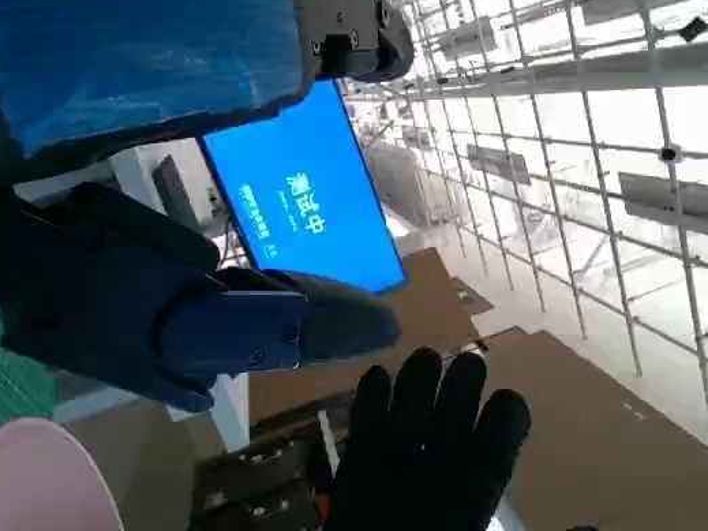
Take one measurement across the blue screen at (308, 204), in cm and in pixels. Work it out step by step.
Physical size: about 32.5 cm
Edges: (241, 235), (368, 178)
Size in pixels = sqrt((368 - 241)^2 + (235 - 178)^2) = 139 px
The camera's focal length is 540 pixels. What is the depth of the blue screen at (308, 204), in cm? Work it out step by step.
Depth = focal length * physical size / size in pixels = 540 * 32.5 / 139 = 126.3 cm
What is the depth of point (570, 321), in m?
3.926
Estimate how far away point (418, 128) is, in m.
5.842
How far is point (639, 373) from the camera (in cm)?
317.4
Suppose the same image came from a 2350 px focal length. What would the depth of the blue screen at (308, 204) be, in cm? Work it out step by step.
Depth = focal length * physical size / size in pixels = 2350 * 32.5 / 139 = 549.5 cm
